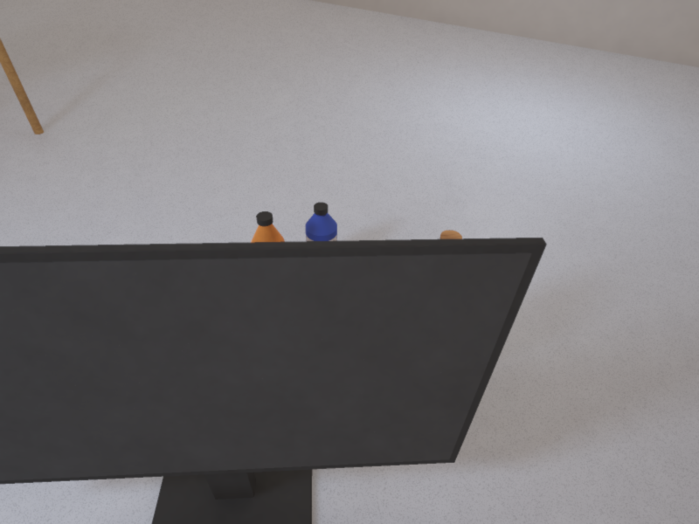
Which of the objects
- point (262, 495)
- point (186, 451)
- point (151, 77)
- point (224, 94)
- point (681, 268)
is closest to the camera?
point (186, 451)

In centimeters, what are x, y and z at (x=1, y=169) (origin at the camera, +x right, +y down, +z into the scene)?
(-102.2, -27.1, 129.1)

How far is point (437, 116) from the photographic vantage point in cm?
164.8

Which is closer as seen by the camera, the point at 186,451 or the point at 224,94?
the point at 186,451

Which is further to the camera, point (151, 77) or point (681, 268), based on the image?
point (151, 77)

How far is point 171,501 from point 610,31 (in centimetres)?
274.4

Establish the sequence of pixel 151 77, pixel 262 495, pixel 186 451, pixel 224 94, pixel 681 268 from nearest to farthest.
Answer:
pixel 186 451, pixel 262 495, pixel 681 268, pixel 224 94, pixel 151 77

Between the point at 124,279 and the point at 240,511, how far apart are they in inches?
17.69

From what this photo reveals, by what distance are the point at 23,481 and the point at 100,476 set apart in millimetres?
92

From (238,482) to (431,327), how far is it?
0.39 meters

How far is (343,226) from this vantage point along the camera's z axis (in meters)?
1.13

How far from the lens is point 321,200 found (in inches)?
47.86

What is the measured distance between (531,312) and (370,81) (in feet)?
4.42

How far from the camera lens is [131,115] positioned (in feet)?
5.21

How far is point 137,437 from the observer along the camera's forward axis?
18.81 inches

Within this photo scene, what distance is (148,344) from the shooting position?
0.37 metres

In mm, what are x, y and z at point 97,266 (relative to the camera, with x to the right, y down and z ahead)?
(-180, 3, 313)

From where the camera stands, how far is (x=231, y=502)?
62.6 cm

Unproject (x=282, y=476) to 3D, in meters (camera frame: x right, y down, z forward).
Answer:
(-0.100, 0.319, 0.655)

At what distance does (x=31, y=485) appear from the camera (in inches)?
25.45

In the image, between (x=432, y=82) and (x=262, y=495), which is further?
(x=432, y=82)

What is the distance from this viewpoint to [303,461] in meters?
0.54

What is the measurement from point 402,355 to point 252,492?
1.211 ft
